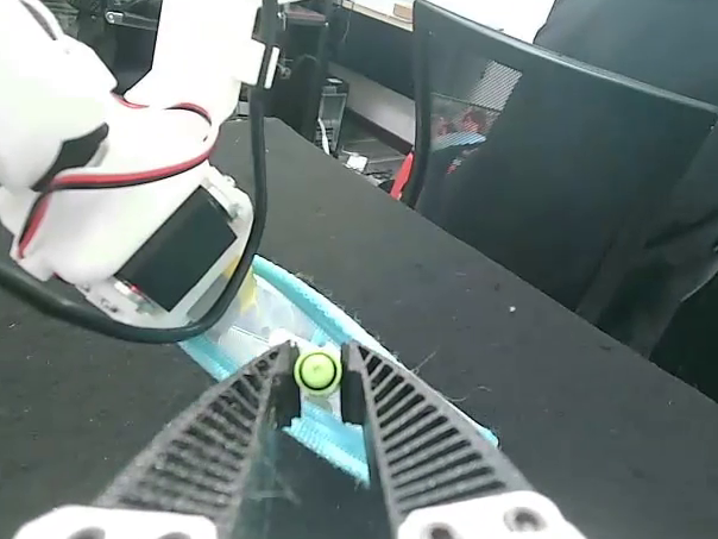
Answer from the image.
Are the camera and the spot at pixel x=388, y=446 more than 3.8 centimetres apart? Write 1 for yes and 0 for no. 1
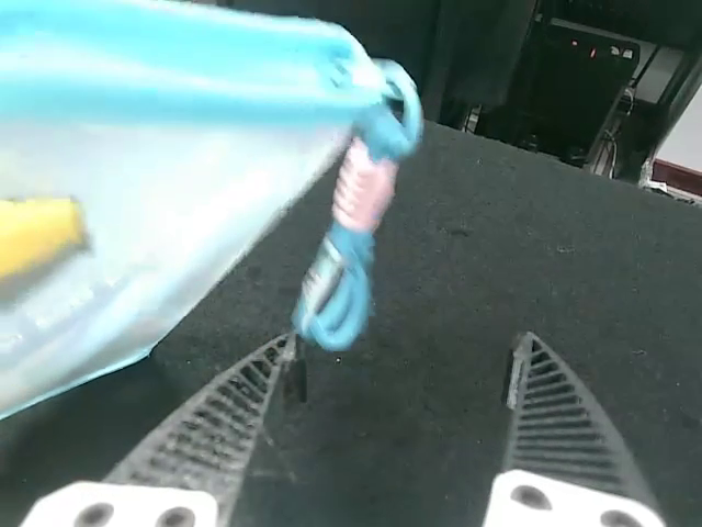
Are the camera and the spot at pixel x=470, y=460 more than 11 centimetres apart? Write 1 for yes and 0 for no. 1
